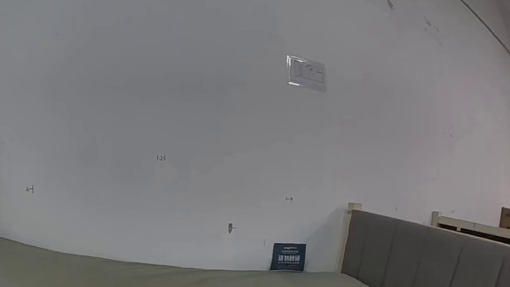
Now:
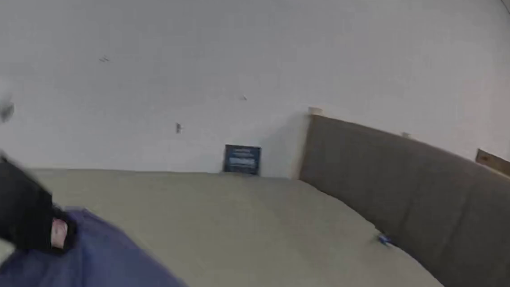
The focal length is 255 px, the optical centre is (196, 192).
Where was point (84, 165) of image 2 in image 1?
[136, 259]
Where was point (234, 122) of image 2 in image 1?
[281, 221]
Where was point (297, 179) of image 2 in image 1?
[341, 273]
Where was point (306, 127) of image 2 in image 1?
[348, 222]
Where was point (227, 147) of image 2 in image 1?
[276, 245]
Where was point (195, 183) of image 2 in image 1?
[249, 284]
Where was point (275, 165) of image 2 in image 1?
[320, 261]
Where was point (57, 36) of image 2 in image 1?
[116, 131]
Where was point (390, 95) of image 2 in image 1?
[418, 177]
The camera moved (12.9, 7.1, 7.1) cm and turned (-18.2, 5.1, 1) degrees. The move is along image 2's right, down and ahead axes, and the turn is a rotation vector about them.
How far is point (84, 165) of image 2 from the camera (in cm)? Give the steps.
In image 1: (136, 259)
Lens distortion: too large to triangulate
Depth by eye ≈ 107.5 cm
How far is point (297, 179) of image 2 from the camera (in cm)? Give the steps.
In image 1: (341, 273)
Lens distortion: too large to triangulate
Depth by eye ≈ 111.3 cm
